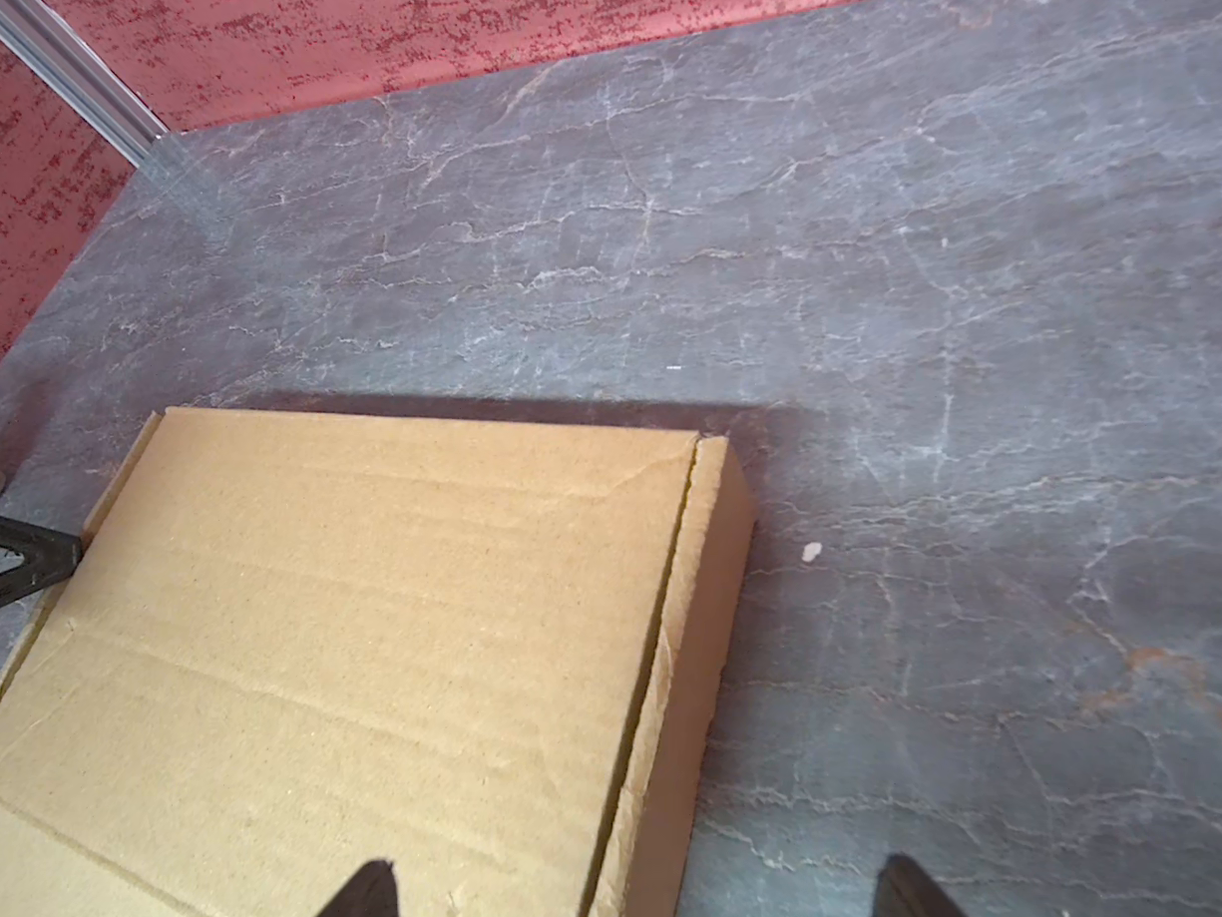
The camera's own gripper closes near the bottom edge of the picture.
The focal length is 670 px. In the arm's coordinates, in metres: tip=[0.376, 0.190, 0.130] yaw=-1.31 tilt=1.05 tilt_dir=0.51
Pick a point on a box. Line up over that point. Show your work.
Box: pixel (380, 639)
Going straight down, the gripper lands at: (783, 914)
Error right in the picture ~ -0.110 m
Error up in the picture ~ 0.074 m
Picture right, in the arm's axes = (cos(yaw), sin(yaw)) = (cos(-1.31), sin(-1.31)) = (0.258, -0.966)
Picture up, in the arm's axes = (-sin(yaw), cos(yaw)) = (0.966, 0.258)
Move = error right * picture right + error up * picture up = -0.110 * (0.258, -0.966) + 0.074 * (0.966, 0.258) = (0.043, 0.125) m
Goal = tip + move = (0.376, 0.190) + (0.043, 0.125) = (0.419, 0.315) m
Length of the move = sqrt(0.043**2 + 0.125**2) = 0.132 m
Already lined up (within 0.02 m)? 0.132 >= 0.02, so no
